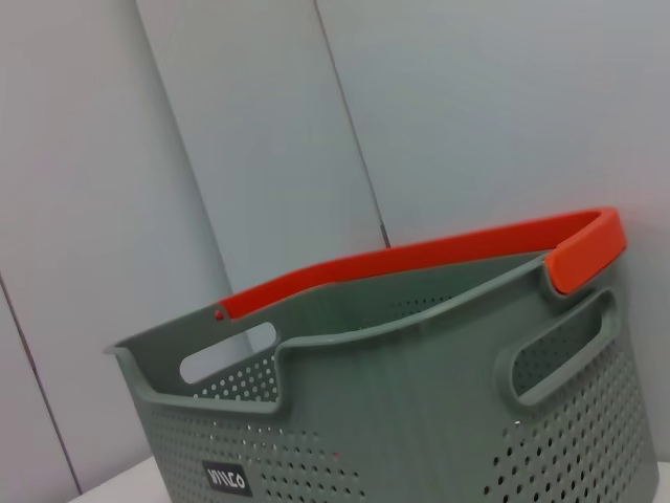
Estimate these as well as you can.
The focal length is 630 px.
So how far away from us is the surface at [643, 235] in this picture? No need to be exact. Somewhere near 0.41 meters.
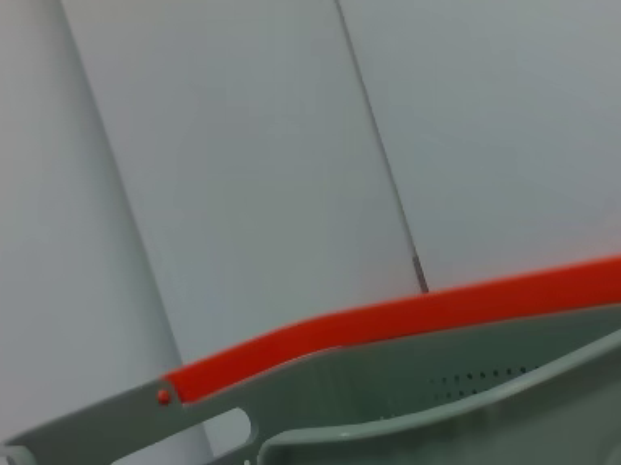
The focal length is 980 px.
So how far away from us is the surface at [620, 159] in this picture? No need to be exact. Somewhere near 0.47 meters.
